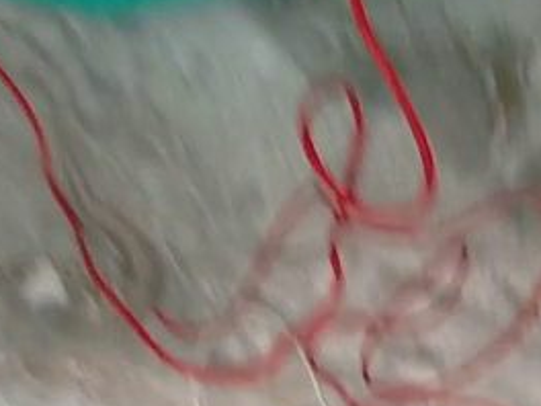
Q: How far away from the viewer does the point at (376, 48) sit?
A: 28.6 cm.
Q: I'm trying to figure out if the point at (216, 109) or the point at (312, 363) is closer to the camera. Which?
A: The point at (312, 363).
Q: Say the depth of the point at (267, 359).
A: 28.1 cm.
